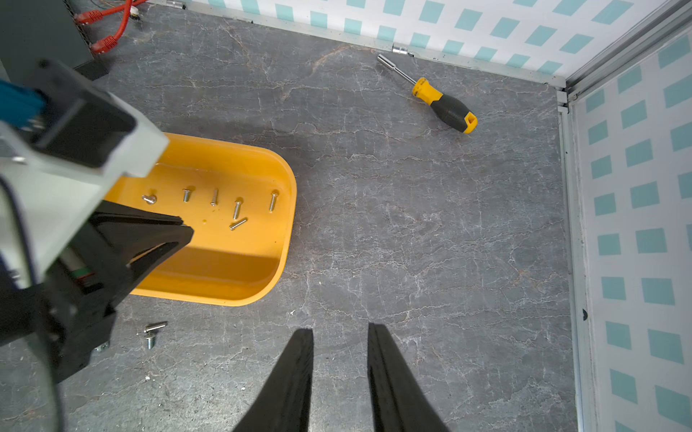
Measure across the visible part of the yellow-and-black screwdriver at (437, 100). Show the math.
Physical span ≈ 19.1 cm
Opposite edges: (377, 55), (474, 128)
Span in pixels = √((474 − 377)² + (128 − 55)²) = 121 px
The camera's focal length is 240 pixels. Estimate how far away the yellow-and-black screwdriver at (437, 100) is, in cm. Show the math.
Depth = focal length × physical span / span in pixels = 240 × 19.1 / 121 = 37.9 cm
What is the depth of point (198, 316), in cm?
30.2
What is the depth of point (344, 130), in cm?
37.6
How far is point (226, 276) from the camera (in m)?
0.314
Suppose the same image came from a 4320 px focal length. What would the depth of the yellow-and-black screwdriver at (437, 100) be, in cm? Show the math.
Depth = focal length × physical span / span in pixels = 4320 × 19.1 / 121 = 681.9 cm
